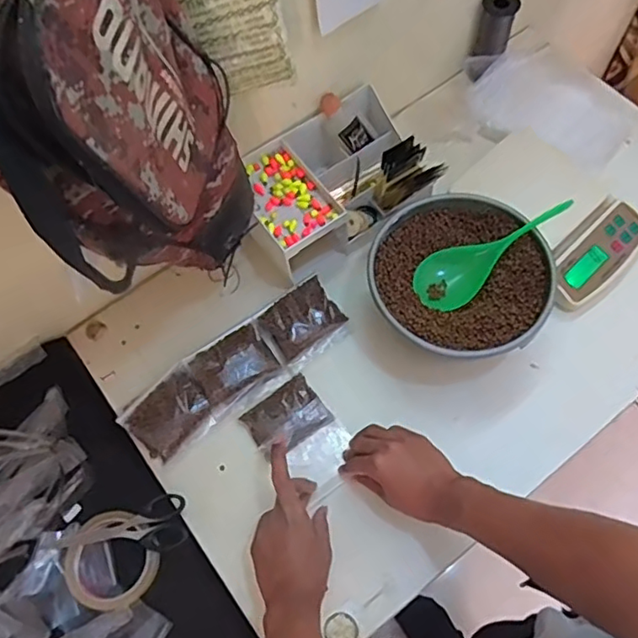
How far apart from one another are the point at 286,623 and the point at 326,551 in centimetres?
9.8

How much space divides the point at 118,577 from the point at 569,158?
0.755 metres

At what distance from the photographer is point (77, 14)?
324mm

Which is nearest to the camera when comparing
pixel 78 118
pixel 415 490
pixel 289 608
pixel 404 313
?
pixel 78 118

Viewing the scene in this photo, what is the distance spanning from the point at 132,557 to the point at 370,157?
564mm

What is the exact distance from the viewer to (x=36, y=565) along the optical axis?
24.36 inches

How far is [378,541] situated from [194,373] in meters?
0.278

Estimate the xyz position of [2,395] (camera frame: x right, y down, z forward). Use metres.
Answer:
(-0.373, 0.090, 0.700)

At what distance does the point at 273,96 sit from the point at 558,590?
0.579 meters

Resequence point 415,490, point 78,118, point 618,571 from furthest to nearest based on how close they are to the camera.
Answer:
point 415,490, point 618,571, point 78,118

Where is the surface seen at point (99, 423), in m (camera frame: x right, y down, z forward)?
(-0.257, 0.123, 0.694)

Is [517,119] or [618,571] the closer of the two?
[618,571]

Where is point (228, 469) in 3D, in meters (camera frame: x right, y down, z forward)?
(-0.102, 0.170, 0.672)

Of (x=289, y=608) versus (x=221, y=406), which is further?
(x=221, y=406)

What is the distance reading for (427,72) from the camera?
88.4 centimetres

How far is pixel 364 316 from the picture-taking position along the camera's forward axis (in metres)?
0.736

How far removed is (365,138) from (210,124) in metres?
0.324

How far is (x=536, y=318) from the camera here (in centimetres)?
62.9

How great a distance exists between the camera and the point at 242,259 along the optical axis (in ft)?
2.575

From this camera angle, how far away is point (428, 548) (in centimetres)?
62.2

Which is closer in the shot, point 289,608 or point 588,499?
point 289,608

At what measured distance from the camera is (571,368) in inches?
27.44

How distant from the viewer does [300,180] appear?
2.381ft
